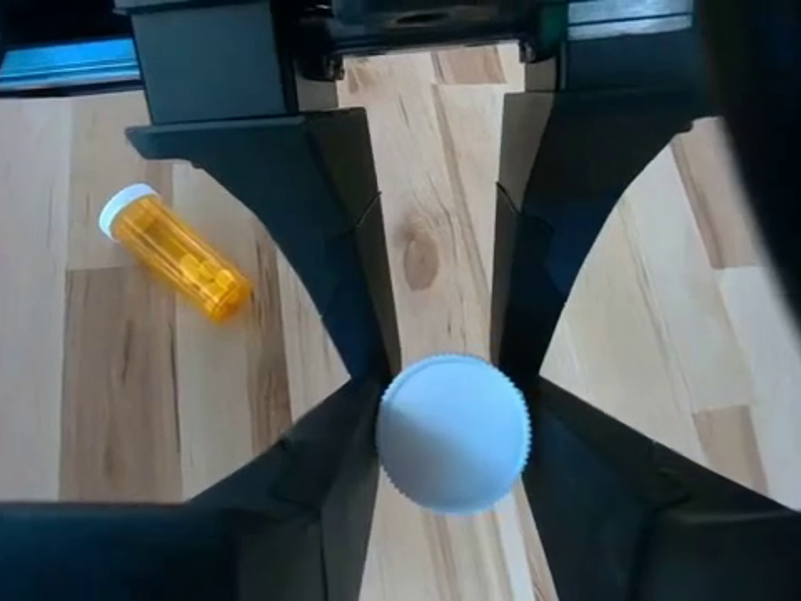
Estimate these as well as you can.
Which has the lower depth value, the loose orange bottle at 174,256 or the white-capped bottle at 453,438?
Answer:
The white-capped bottle
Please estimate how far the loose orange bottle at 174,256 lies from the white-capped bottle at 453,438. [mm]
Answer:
Around 173 mm
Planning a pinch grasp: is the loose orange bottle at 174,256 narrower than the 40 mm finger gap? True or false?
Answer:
True
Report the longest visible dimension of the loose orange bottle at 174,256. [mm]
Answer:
Around 66 mm
